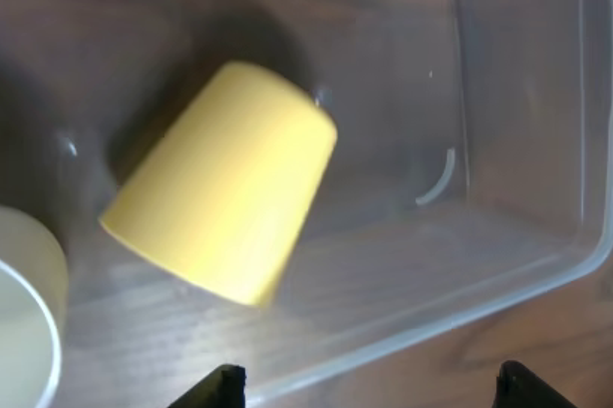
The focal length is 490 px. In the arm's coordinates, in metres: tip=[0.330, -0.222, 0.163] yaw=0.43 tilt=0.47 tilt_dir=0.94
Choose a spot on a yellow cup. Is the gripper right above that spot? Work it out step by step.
Yellow cup: at (208, 209)
Going straight down, the gripper lands at: (252, 248)
Gap right in the picture ≈ -0.015 m
Gap up in the picture ≈ 0.016 m
Picture right, in the arm's axes = (cos(yaw), sin(yaw)) = (cos(0.43), sin(0.43)) = (0.909, 0.417)
Picture up, in the arm's axes = (-sin(yaw), cos(yaw)) = (-0.417, 0.909)
Move = gap right * picture right + gap up * picture up = -0.015 * (0.909, 0.417) + 0.016 * (-0.417, 0.909) = (-0.020, 0.008) m
Goal = tip + move = (0.330, -0.222) + (-0.020, 0.008) = (0.310, -0.214) m
Length of the move = sqrt((-0.020)^2 + 0.008^2) = 0.022 m
Lined up (within 0.02 m)? 0.022 >= 0.02, so no
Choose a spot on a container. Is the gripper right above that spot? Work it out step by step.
Container: at (51, 45)
Going straight down, the gripper lands at: (252, 248)
Gap right in the picture ≈ -0.067 m
Gap up in the picture ≈ 0.076 m
Picture right, in the arm's axes = (cos(yaw), sin(yaw)) = (cos(0.43), sin(0.43)) = (0.909, 0.417)
Picture up, in the arm's axes = (-sin(yaw), cos(yaw)) = (-0.417, 0.909)
Move = gap right * picture right + gap up * picture up = -0.067 * (0.909, 0.417) + 0.076 * (-0.417, 0.909) = (-0.093, 0.041) m
Goal = tip + move = (0.330, -0.222) + (-0.093, 0.041) = (0.237, -0.181) m
Length of the move = sqrt((-0.093)^2 + 0.041^2) = 0.102 m
Lined up (within 0.02 m)? 0.102 >= 0.02, so no
